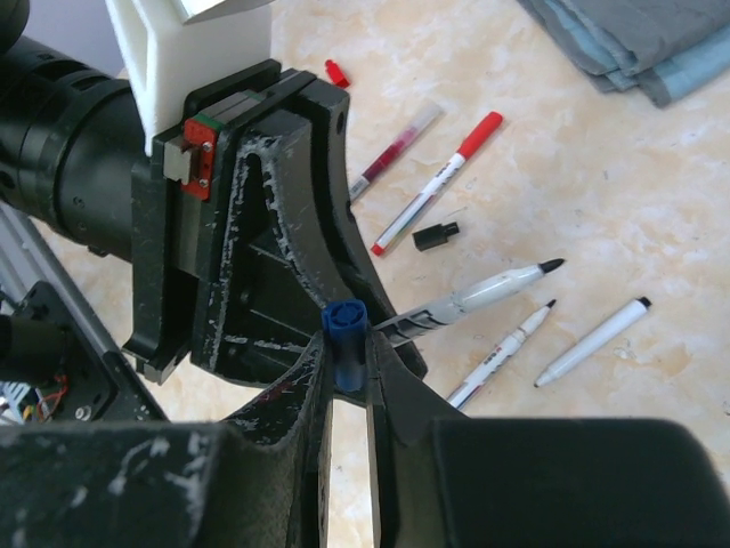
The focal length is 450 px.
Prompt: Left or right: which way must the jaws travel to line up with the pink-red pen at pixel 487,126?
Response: Right

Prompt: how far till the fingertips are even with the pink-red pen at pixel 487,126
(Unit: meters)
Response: 0.223 m

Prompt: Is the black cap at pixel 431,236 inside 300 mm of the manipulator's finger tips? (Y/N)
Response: Y

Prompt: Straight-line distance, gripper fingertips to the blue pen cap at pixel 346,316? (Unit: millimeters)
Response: 18 mm

